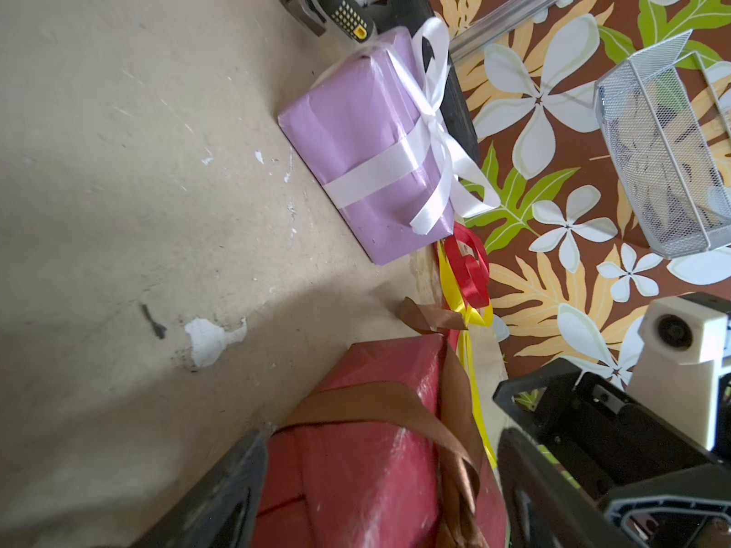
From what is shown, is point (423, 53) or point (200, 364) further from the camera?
point (423, 53)

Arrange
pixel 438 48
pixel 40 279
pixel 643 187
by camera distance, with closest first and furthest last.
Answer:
pixel 40 279, pixel 438 48, pixel 643 187

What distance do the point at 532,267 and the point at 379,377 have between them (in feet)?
1.857

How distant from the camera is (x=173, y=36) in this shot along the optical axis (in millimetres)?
171

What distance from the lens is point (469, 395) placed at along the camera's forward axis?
0.159m

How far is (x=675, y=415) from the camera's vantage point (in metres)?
0.186

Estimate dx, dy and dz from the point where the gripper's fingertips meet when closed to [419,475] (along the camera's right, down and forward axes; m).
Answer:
(0.015, 0.028, 0.031)

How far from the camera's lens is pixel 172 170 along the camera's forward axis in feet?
0.505

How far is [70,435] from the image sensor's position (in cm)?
10.7

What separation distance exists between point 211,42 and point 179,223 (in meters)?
0.116

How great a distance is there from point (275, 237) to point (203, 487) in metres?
0.141

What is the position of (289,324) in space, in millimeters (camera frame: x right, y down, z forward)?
(-45, 28, 189)

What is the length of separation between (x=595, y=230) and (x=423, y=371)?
0.569m

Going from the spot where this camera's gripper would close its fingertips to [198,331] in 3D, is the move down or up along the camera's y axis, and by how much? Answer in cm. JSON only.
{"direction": "up", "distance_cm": 2.5}

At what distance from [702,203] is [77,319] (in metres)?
0.739

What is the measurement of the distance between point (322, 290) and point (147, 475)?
126 mm

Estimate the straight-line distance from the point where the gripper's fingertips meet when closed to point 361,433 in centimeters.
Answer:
3.7

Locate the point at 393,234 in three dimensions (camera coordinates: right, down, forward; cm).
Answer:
(2.3, -3.0, 24.7)

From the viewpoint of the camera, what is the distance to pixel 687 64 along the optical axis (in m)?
0.446

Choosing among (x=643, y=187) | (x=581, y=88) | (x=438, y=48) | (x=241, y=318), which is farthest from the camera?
(x=581, y=88)

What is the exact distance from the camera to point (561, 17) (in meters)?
0.526

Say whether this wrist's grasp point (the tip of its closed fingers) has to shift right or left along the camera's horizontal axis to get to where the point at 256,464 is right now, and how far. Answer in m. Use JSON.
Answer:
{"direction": "left", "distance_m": 0.038}

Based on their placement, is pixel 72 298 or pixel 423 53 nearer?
pixel 72 298

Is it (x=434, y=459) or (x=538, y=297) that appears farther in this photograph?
(x=538, y=297)

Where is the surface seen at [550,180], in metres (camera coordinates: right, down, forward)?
(0.361, -0.171, 0.570)

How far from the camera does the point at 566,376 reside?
22.4 centimetres

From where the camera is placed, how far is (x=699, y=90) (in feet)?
1.450
